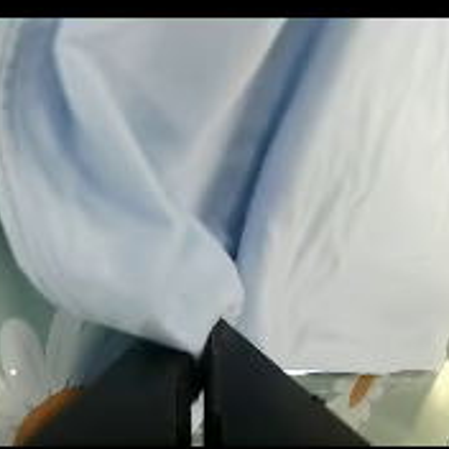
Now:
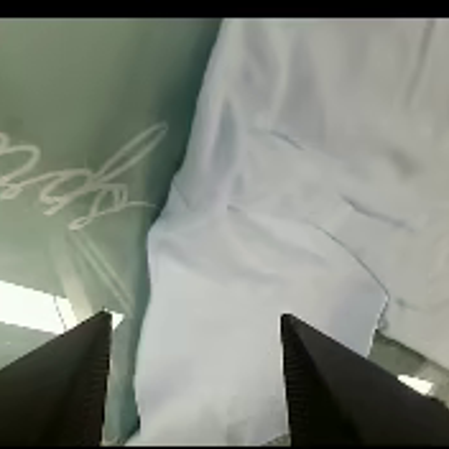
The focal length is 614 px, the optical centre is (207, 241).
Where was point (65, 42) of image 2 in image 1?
out of view
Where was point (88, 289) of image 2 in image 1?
out of view
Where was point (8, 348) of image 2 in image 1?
out of view
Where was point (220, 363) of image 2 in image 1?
out of view
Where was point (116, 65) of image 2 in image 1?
out of view
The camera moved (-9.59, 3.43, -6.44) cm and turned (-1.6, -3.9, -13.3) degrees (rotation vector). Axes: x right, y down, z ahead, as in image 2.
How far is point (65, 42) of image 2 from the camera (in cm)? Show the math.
Same point in image 1: out of view, so can't triangulate
Estimated depth ≈ 16.1 cm
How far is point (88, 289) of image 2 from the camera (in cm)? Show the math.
Same point in image 1: out of view, so can't triangulate
Estimated depth ≈ 22.0 cm
